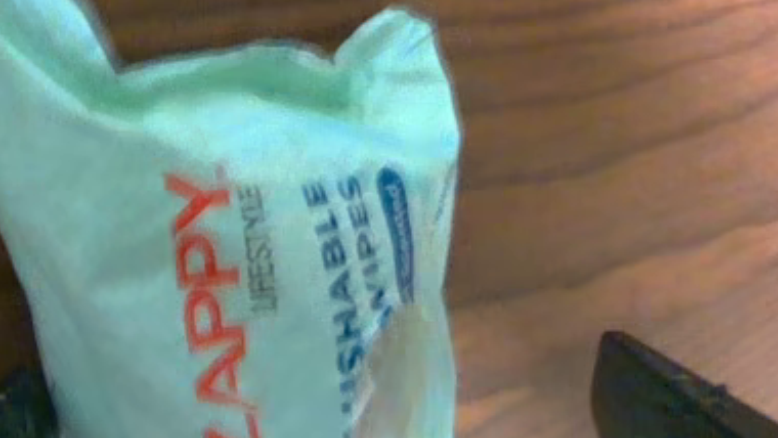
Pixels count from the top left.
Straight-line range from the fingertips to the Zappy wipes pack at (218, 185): 0.040 m.
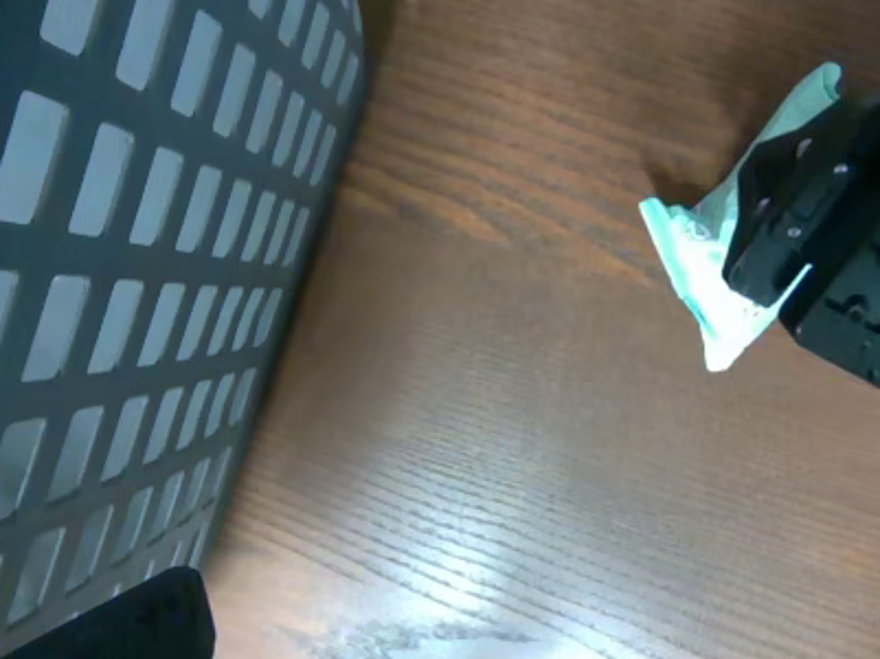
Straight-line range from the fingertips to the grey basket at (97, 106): 0.148 m.
